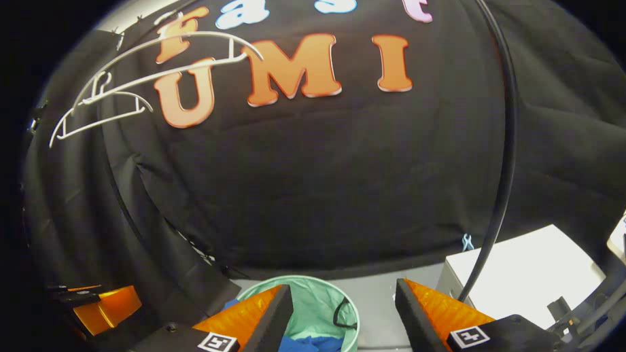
Looking through the camera, the spot at pixel 325,215 is about 108.9 centimetres away.
Measured from the camera, the spot at pixel 169,116 is 79.9 centimetres away.
By my estimate, the spot at pixel 482,235 is 115.5 centimetres from the camera.
The spot at pixel 343,251 lies at roughly 119.7 centimetres from the camera.
